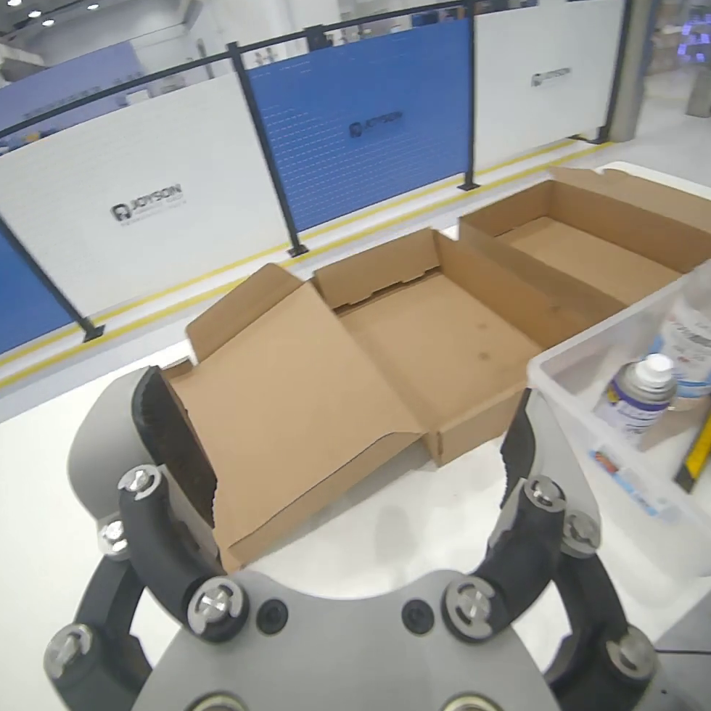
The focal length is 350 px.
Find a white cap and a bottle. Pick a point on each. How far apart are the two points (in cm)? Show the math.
White cap: at (656, 368), depth: about 25.7 cm
Bottle: at (640, 392), depth: about 26.2 cm
Gap across the image: about 2.1 cm
Depth gap = 26.2 - 25.7 = 0.5 cm
Distance = sqrt(gap across the image^2 + depth gap^2) = sqrt(2.1^2 + 0.5^2) = 2.2 cm
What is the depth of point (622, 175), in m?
0.691
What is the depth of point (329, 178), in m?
2.315
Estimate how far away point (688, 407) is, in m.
0.326
